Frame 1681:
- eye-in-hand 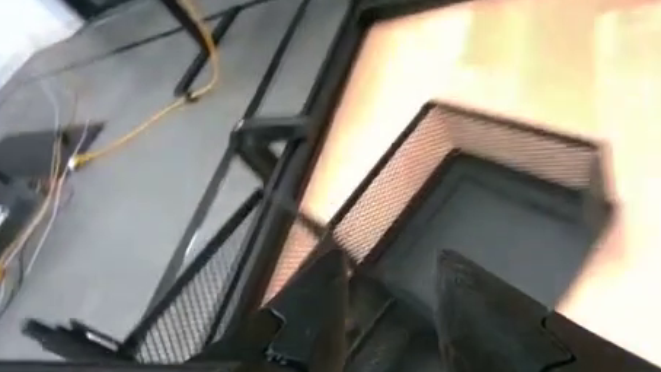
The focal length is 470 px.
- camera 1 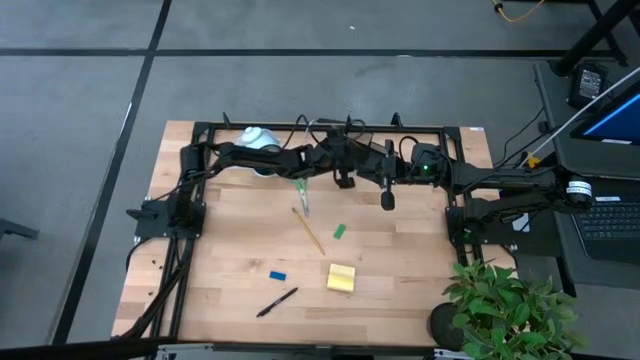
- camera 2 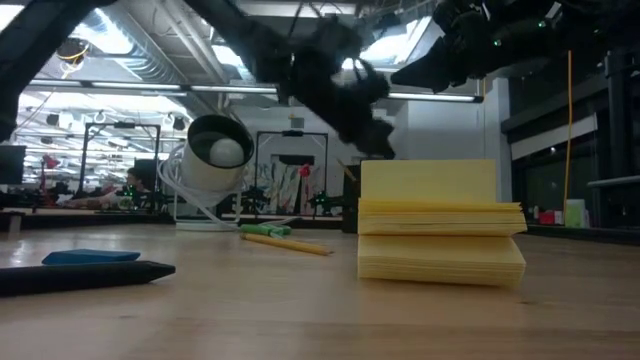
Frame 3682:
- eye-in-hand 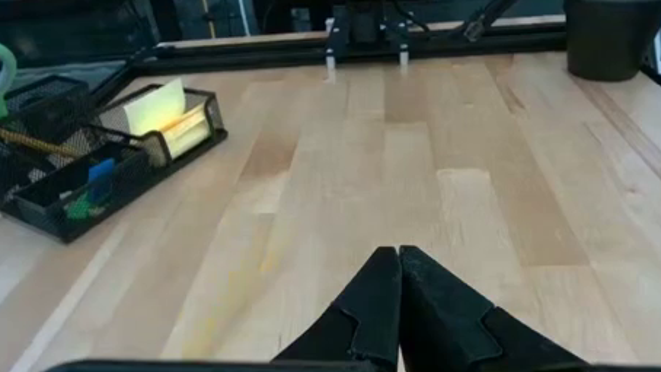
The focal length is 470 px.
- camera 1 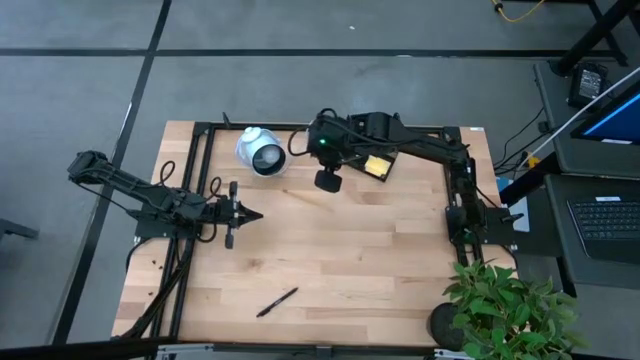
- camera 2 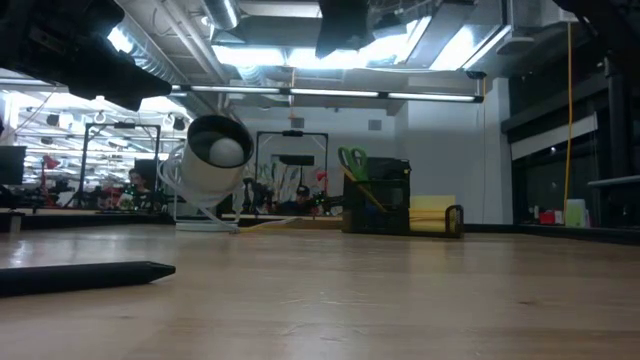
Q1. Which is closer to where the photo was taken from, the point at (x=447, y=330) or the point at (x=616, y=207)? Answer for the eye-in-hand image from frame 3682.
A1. point at (x=447, y=330)

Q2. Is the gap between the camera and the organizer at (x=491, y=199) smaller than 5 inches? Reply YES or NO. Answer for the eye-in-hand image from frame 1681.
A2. NO

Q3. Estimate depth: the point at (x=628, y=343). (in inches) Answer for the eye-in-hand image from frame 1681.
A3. 7.6

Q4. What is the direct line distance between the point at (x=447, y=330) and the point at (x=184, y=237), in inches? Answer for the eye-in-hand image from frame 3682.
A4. 14.0

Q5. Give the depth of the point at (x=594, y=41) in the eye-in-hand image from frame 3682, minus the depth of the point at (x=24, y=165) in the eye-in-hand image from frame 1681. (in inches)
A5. -101.2

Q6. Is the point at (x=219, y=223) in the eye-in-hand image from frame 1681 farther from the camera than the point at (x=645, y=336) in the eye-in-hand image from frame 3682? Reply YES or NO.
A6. YES

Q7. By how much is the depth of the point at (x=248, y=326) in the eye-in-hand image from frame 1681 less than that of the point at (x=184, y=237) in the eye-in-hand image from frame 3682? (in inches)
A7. 12.9

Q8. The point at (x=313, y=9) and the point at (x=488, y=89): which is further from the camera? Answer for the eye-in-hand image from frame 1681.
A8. point at (x=313, y=9)

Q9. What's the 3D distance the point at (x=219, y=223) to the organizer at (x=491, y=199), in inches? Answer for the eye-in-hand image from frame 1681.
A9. 62.0

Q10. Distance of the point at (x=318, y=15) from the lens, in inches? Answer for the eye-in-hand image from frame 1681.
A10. 92.3

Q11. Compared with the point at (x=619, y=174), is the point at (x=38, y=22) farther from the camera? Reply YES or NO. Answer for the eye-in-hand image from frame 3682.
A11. YES

